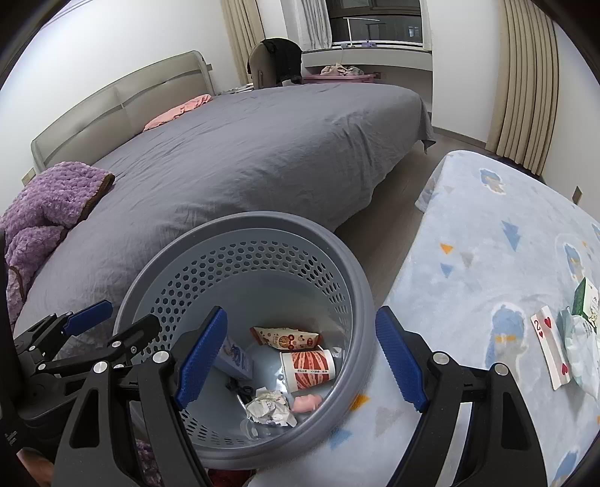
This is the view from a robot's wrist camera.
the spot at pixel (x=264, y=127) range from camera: 497 millimeters.
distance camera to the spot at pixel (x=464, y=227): 225 millimeters.
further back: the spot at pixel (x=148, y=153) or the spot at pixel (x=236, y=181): The spot at pixel (x=148, y=153).
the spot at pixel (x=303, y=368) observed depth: 321 millimeters.
